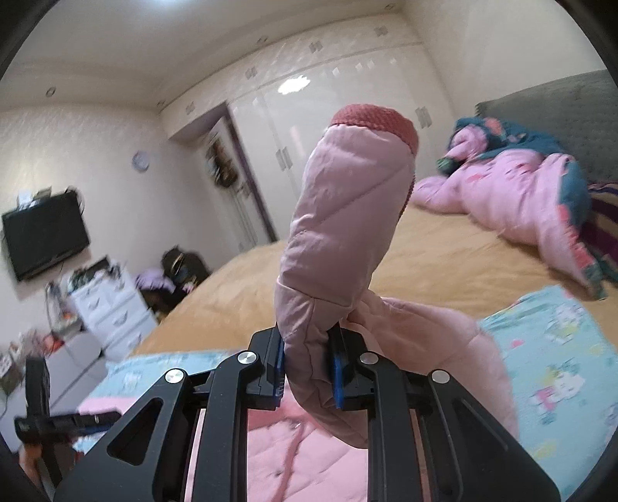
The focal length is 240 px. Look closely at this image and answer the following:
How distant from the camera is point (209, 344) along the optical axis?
0.666 metres

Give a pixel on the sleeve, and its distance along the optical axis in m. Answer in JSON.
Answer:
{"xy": [340, 247], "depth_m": 0.076}

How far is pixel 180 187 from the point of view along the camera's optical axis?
2662 millimetres

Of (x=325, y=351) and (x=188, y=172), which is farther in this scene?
(x=188, y=172)

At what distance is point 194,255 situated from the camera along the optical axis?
226.5 cm

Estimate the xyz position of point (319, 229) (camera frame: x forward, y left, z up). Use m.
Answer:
(0.078, -0.004, 0.008)

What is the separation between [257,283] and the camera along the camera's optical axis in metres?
1.075

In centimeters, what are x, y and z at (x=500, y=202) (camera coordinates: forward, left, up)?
(53.7, -59.1, 15.7)

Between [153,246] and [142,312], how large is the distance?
89.3 cm

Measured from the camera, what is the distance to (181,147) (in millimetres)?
2792

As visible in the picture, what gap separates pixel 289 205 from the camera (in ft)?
8.432

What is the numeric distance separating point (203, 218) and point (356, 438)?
10.869 ft

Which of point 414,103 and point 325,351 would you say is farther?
point 414,103

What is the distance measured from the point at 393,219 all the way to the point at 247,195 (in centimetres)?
297.2

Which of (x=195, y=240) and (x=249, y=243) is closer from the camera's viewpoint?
(x=195, y=240)

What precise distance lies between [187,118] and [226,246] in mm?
1921

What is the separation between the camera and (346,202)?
0.244 ft

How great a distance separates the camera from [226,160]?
8.962 feet
